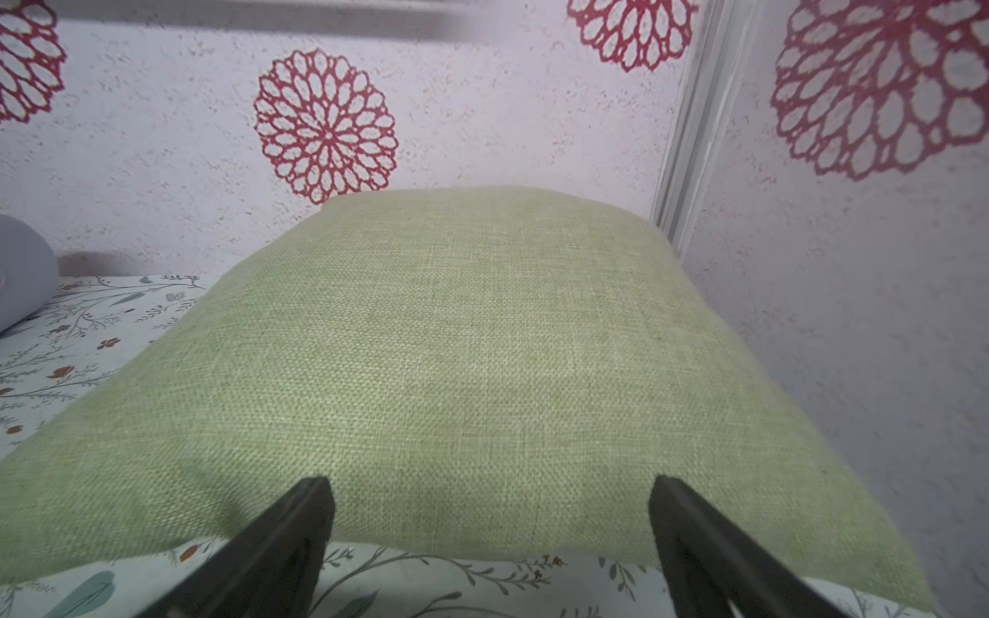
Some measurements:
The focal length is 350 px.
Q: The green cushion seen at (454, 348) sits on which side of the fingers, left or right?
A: Left.
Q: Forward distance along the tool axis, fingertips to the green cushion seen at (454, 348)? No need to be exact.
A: 8 centimeters.
